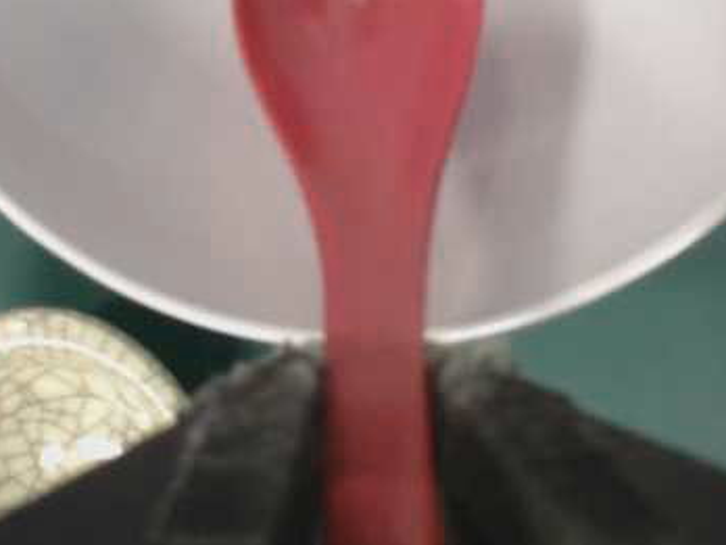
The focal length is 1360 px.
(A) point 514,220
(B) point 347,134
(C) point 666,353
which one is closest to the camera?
(B) point 347,134

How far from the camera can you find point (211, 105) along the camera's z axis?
20.6 centimetres

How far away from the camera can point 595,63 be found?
19.4 centimetres

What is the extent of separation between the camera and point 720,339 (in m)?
0.24

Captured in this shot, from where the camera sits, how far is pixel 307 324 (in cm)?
18.3

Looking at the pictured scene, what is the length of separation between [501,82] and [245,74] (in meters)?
0.04

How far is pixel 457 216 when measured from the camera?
191 millimetres

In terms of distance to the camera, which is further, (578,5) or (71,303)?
(71,303)

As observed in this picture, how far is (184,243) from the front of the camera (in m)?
0.19

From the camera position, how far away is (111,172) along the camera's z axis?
0.19 meters

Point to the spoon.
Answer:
(364, 65)

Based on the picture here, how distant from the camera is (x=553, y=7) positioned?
0.20 meters

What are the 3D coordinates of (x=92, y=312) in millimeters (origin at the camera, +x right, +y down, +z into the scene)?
(-56, 8, 277)

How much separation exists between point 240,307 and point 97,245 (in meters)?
0.02

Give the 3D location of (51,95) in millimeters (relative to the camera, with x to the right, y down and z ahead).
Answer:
(-45, -26, 196)

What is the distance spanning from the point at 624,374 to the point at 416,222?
104 millimetres

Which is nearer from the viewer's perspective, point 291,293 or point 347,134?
point 347,134

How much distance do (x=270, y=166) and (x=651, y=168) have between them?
57mm
